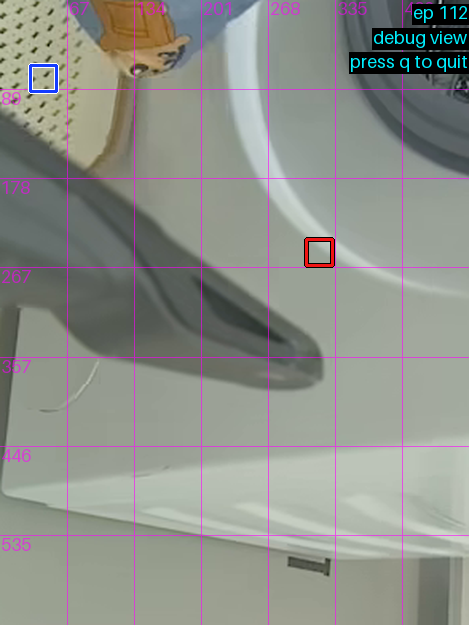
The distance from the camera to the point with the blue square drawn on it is 62.4 cm.
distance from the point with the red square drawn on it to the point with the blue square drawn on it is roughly 29.8 cm
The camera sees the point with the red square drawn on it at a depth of 42.5 cm.
